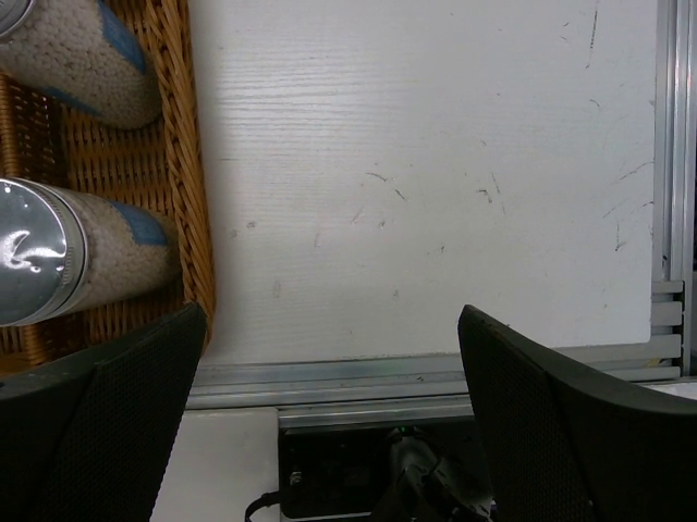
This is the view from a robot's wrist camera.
Input: What depth does the camera see the spot at (53,47) at?
[1] 0.657 m
[2] 0.184 m
[3] 0.098 m
[4] 0.348 m
Output: 2
Input: Tell me the distance between the camera and the spot at (620,106).
[1] 0.339 m
[2] 0.527 m
Output: 1
Input: I'd like the distance from the camera to the spot at (163,151).
[1] 0.306 m
[2] 0.614 m
[3] 0.216 m
[4] 0.433 m
Output: 1
